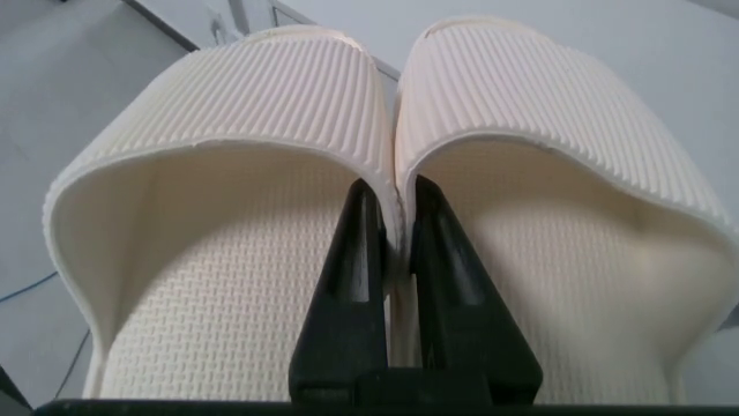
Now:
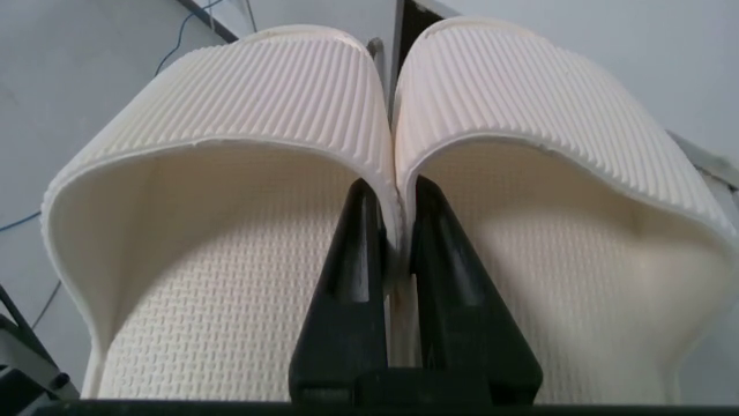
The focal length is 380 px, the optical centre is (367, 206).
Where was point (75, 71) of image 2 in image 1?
[85, 122]
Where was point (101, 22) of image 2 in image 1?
[107, 71]
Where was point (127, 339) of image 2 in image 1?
moved
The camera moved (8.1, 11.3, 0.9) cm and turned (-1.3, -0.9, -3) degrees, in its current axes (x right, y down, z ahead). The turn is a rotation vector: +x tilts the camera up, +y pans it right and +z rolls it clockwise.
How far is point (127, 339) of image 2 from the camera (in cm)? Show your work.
Match in image 1: it moved, so can't triangulate
Depth: about 11.9 cm
